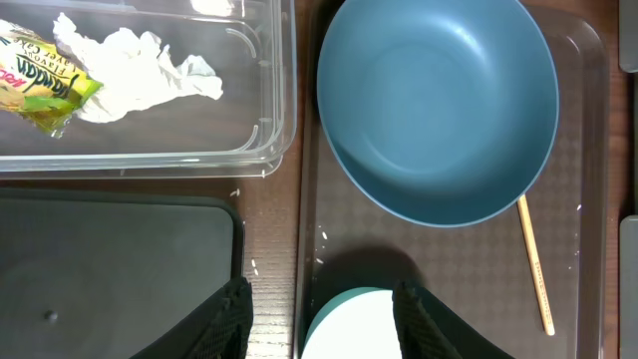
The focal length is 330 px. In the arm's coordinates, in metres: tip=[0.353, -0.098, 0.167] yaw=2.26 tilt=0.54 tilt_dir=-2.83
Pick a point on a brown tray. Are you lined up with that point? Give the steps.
Brown tray: pixel (380, 249)
Going straight down, the gripper lands at: (273, 229)
Offset right in the image ≈ 0.093 m
Offset up in the image ≈ -0.018 m
Image right, in the arm's axes = (cos(yaw), sin(yaw)) = (cos(2.26), sin(2.26)) = (-0.636, 0.772)
Image up, in the arm's axes = (-sin(yaw), cos(yaw)) = (-0.772, -0.636)
Move = offset right · image right + offset up · image up = 0.093 · (-0.636, 0.772) + (-0.018) · (-0.772, -0.636) = (-0.045, 0.083) m
New position = tip + move = (0.353, -0.098) + (-0.045, 0.083) = (0.308, -0.015) m
Distance to move = √((-0.045)² + 0.083²) = 0.094 m
Lined up (within 0.02 m)? 0.094 ≥ 0.02, so no
